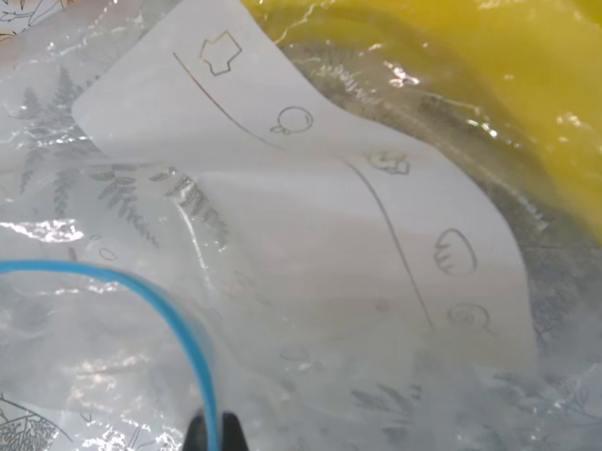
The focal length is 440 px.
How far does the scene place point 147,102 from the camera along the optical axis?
151 millimetres

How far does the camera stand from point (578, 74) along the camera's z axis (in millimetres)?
144

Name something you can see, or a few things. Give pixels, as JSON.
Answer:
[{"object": "open zip-top bag", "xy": [355, 200]}]

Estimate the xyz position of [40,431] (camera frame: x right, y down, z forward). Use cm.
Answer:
(-10.6, 7.9, 16.7)

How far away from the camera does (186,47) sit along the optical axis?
0.143 m

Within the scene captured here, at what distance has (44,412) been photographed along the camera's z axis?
16.9 cm

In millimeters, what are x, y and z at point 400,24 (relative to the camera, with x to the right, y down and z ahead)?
(32, -64, 154)

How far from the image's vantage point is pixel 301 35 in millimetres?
160

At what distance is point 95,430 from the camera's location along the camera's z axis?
17.1 cm

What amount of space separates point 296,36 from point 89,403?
15.8 centimetres

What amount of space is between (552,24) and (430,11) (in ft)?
0.108

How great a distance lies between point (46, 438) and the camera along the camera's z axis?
0.167m

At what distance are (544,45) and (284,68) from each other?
0.246 feet

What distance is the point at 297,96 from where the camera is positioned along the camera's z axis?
14.0 centimetres
